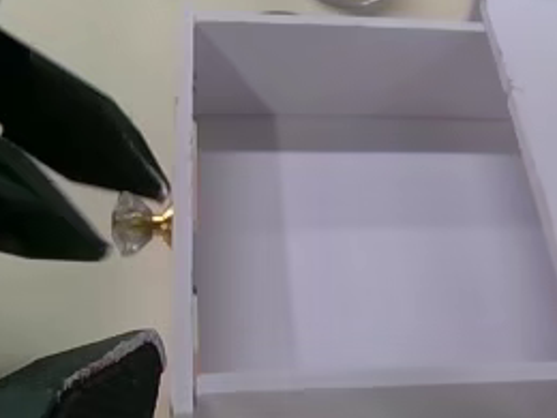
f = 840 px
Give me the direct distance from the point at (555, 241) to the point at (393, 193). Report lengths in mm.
roughly 79 millimeters
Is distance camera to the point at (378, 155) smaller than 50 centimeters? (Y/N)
Y
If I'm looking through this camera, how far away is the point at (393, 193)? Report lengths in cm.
roughly 28 centimeters
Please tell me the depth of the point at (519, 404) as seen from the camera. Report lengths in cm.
roughly 19 centimeters
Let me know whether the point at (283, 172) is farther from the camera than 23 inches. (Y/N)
N
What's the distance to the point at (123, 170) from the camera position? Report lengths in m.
roughly 0.26 meters
